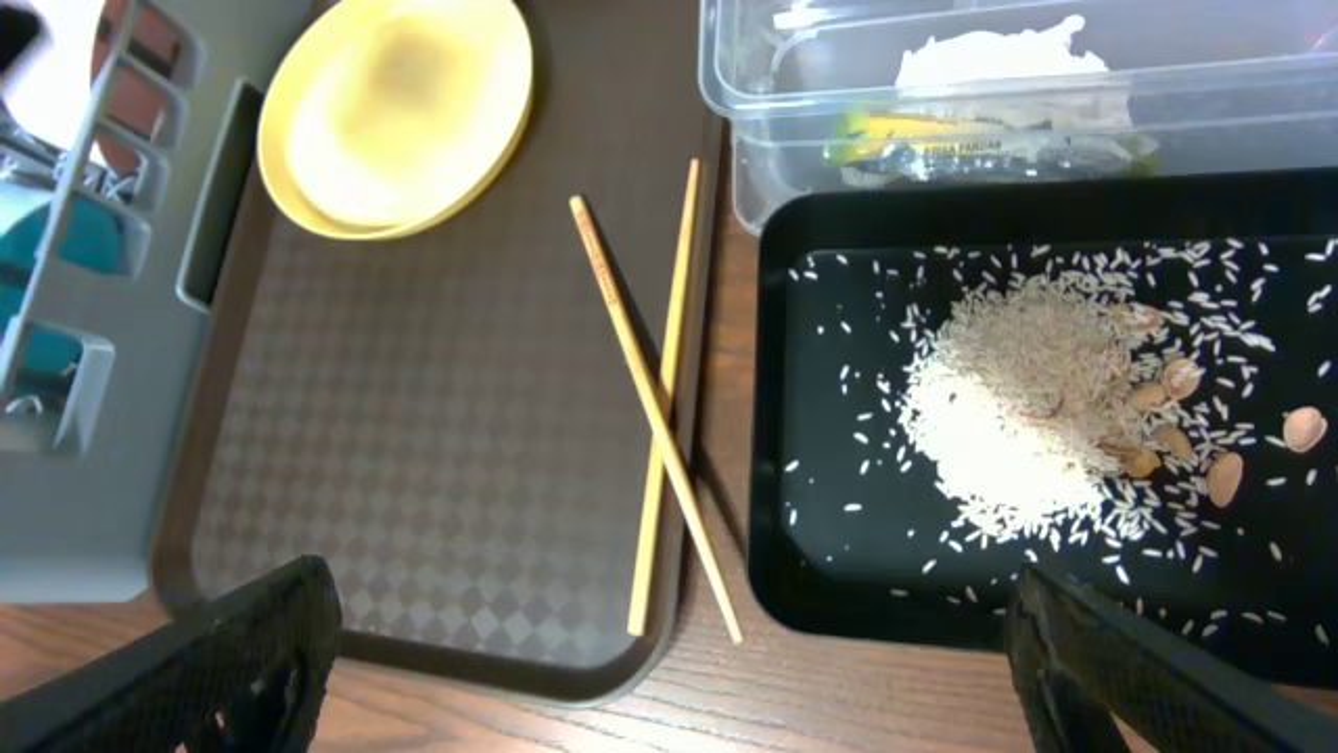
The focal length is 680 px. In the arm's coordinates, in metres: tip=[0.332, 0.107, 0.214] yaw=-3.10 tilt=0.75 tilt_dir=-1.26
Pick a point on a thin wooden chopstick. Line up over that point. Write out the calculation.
Thin wooden chopstick: at (642, 379)
Going straight down, the gripper lands at: (787, 593)
Gap right in the image ≈ -0.064 m
Gap up in the image ≈ 0.099 m
Image right, in the arm's axes = (cos(yaw), sin(yaw)) = (cos(-3.10), sin(-3.10)) = (-0.999, -0.042)
Image up, in the arm's axes = (-sin(yaw), cos(yaw)) = (0.042, -0.999)
Move = gap right × image right + gap up × image up = -0.064 × (-0.999, -0.042) + 0.099 × (0.042, -0.999) = (0.068, -0.096) m
Goal = tip + move = (0.332, 0.107) + (0.068, -0.096) = (0.400, 0.011) m
Length of the move = √(0.068² + (-0.096)²) = 0.118 m
Lined up to begin with (within 0.02 m)? 0.118 ≥ 0.02, so no
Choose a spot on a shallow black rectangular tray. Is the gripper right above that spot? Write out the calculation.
Shallow black rectangular tray: at (839, 557)
Going straight down, the gripper lands at: (787, 593)
Gap right in the image ≈ 0.023 m
Gap up in the image ≈ 0.015 m
Image right, in the arm's axes = (cos(yaw), sin(yaw)) = (cos(-3.10), sin(-3.10)) = (-0.999, -0.042)
Image up, in the arm's axes = (-sin(yaw), cos(yaw)) = (0.042, -0.999)
Move = gap right × image right + gap up × image up = 0.023 × (-0.999, -0.042) + 0.015 × (0.042, -0.999) = (-0.022, -0.016) m
Goal = tip + move = (0.332, 0.107) + (-0.022, -0.016) = (0.310, 0.091) m
Length of the move = √((-0.022)² + (-0.016)²) = 0.027 m
Lined up (within 0.02 m)? 0.027 ≥ 0.02, so no
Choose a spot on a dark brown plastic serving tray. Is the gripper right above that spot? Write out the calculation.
Dark brown plastic serving tray: at (414, 436)
Going straight down, the gripper lands at: (787, 593)
Gap right in the image ≈ -0.194 m
Gap up in the image ≈ 0.078 m
Image right, in the arm's axes = (cos(yaw), sin(yaw)) = (cos(-3.10), sin(-3.10)) = (-0.999, -0.042)
Image up, in the arm's axes = (-sin(yaw), cos(yaw)) = (0.042, -0.999)
Move = gap right × image right + gap up × image up = -0.194 × (-0.999, -0.042) + 0.078 × (0.042, -0.999) = (0.197, -0.070) m
Goal = tip + move = (0.332, 0.107) + (0.197, -0.070) = (0.529, 0.037) m
Length of the move = √(0.197² + (-0.070)²) = 0.209 m
Lined up (within 0.02 m)? 0.209 ≥ 0.02, so no
